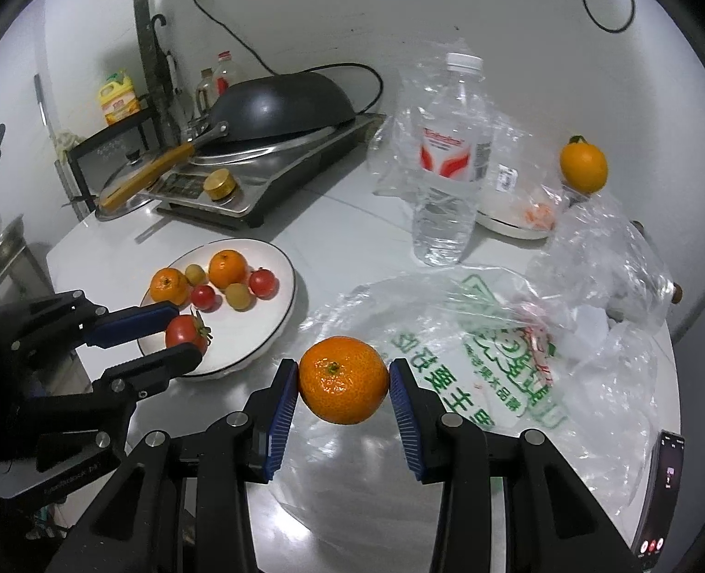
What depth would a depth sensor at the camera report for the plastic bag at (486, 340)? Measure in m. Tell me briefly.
Somewhere near 0.240m.
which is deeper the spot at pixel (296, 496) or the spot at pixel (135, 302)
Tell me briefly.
The spot at pixel (135, 302), it's more distant.
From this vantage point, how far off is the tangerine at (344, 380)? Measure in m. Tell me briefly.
0.105m or so.
